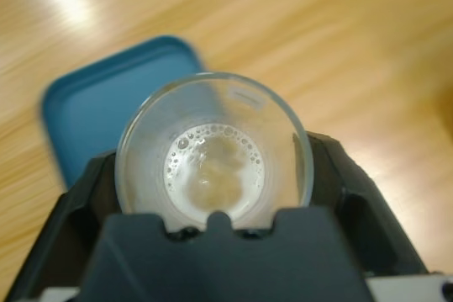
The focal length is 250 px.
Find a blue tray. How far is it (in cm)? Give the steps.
Position in the image: (88, 106)
Edges: (51, 143), (176, 37)
Size in the image = sqrt((176 - 51)^2 + (143 - 37)^2) = 164 px
Physical size: about 16.2 cm
Distance = focal length * physical size / size in the image = 250 * 16.2 / 164 = 24.7 cm
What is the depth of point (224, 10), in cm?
24.2
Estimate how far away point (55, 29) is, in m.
0.256
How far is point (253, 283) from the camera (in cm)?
4.5
